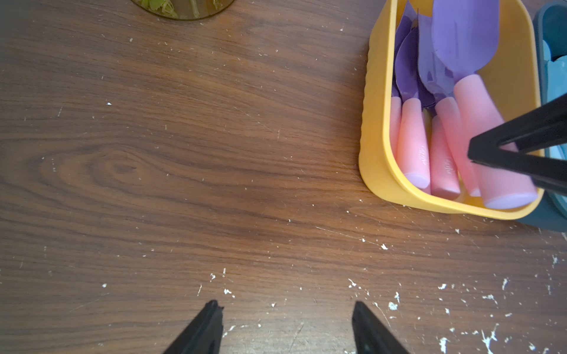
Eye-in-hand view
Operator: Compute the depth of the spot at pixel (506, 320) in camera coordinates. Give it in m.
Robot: ~0.225 metres
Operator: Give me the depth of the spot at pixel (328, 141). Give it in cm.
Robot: ~22.7 centimetres
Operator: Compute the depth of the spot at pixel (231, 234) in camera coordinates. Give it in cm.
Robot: ~19.4 centimetres
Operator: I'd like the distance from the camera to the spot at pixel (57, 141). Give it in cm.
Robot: ~18.3 centimetres
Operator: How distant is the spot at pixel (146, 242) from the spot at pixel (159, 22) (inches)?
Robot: ~8.7 inches
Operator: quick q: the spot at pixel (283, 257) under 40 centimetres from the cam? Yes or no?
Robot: yes
